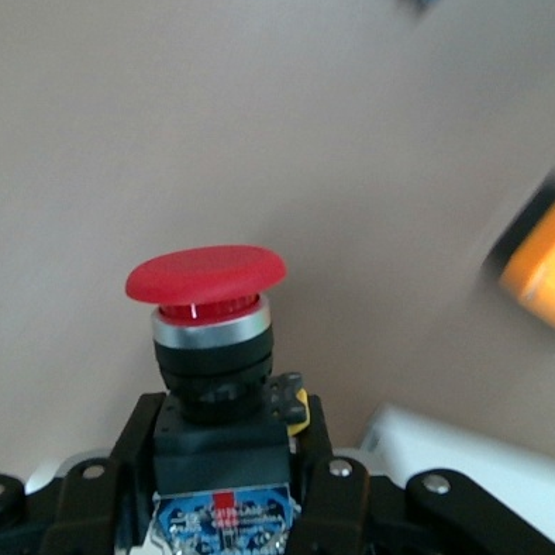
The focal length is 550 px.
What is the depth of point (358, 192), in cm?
37.1
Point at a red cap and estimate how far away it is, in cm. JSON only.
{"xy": [206, 278], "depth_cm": 13.1}
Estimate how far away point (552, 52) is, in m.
0.35
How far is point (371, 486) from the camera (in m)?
0.12
